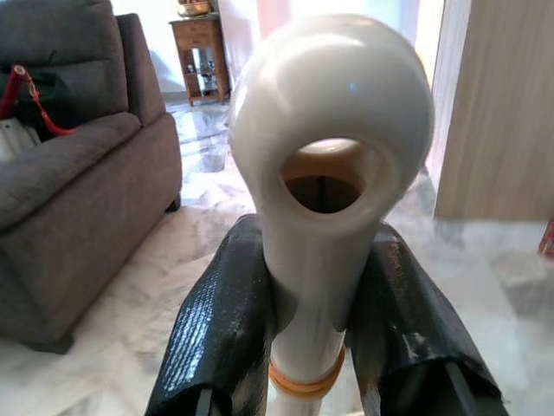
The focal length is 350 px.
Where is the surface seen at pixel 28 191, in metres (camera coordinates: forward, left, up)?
(0.863, 0.618, 0.039)

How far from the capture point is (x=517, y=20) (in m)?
0.999

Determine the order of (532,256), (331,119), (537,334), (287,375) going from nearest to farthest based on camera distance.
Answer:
(331,119) < (287,375) < (537,334) < (532,256)

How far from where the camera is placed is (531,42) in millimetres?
1018

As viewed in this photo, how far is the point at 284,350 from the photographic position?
3.65 inches

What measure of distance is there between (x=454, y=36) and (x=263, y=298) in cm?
142.1

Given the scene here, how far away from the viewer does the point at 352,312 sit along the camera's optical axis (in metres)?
0.077

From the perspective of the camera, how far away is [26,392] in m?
0.953

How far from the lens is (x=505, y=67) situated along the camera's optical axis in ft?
3.502

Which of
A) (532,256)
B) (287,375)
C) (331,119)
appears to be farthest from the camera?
(532,256)

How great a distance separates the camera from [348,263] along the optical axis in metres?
0.065

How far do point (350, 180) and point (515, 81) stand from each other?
1.299 meters

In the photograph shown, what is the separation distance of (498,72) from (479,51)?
0.296 feet

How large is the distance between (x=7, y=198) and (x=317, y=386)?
3.230 ft

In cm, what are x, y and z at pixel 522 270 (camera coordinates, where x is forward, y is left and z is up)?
(113.5, -78.1, -20.3)

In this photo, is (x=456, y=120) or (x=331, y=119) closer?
(x=331, y=119)

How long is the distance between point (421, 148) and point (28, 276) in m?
1.059

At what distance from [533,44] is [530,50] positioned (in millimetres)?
16

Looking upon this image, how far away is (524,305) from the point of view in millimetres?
1024

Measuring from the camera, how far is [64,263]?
3.145 ft

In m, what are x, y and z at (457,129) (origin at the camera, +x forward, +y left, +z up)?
(1.198, -0.603, 0.266)

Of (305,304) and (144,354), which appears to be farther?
(144,354)

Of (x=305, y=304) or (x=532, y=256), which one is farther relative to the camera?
(x=532, y=256)
